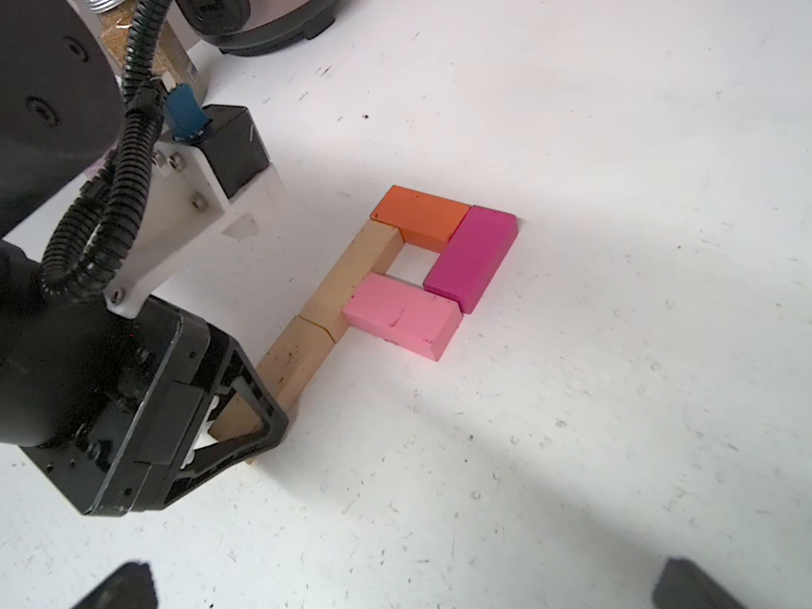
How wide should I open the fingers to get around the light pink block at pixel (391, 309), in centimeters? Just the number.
3.2

